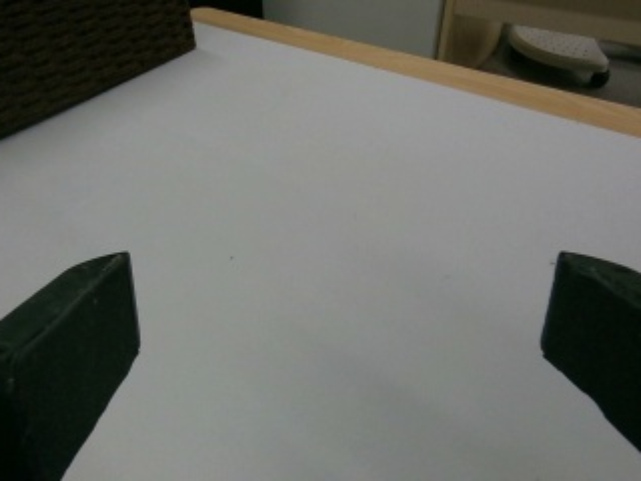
* **lens-to-pixel <515, 391> distance:** 210 millimetres
* **viewer distance to pixel <615, 63>:** 1704 millimetres
* **sensor-to-pixel <317, 75> distance:** 459 millimetres
* **estimated 3D distance, pixel <515, 391> to pixel <105, 309>:** 195 millimetres
* **pixel <193, 243> depth value:** 287 millimetres
* **range to pixel <425, 21>:** 1397 millimetres
* **nearer of pixel <105, 309> and pixel <533, 275>:** Pixel <105, 309>
